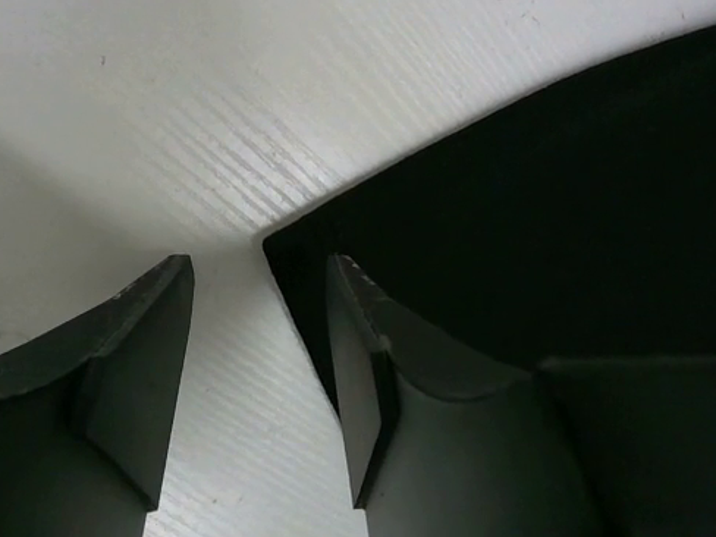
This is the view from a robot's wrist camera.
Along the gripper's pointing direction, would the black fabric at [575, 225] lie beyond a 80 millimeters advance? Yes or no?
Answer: No
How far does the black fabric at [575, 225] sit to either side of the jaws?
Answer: Right: 113 millimeters
